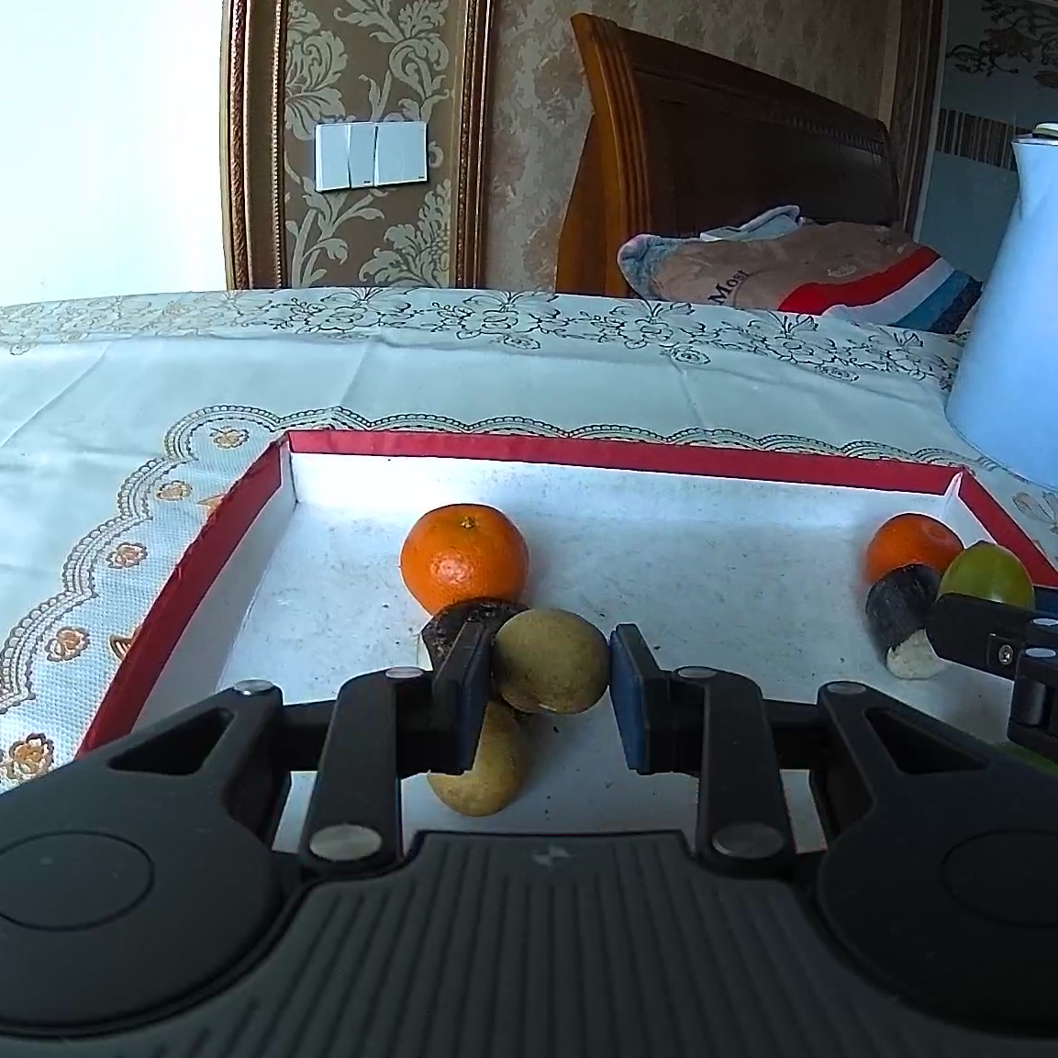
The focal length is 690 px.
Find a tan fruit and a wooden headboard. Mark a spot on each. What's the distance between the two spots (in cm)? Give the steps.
Tan fruit: pixel (548, 658), depth: about 14.3 cm
Wooden headboard: pixel (696, 140), depth: about 124.1 cm
Offset in the image plane: about 76.8 cm
Depth offset = 124.1 - 14.3 = 109.8 cm
Straight-line distance = sqrt(offset in the image plane^2 + depth offset^2) = sqrt(76.8^2 + 109.8^2) = 134.0 cm
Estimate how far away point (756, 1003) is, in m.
0.039
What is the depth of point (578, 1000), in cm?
4.1
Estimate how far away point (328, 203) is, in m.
0.819
